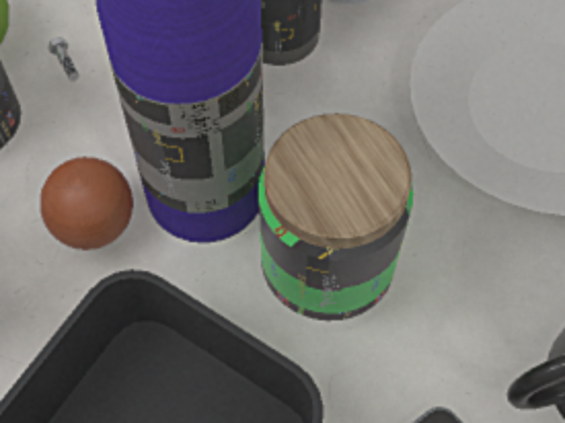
* **distant one of the bottle located at (x=179, y=11), the jar located at (x=333, y=214):** The jar
* **camera-nearest of the point at (x=167, y=58) and the point at (x=91, y=304):** The point at (x=167, y=58)
* **viewer distance to the point at (x=350, y=191):** 44.9 centimeters
* **the point at (x=208, y=202) distance from viewpoint:** 51.1 centimeters
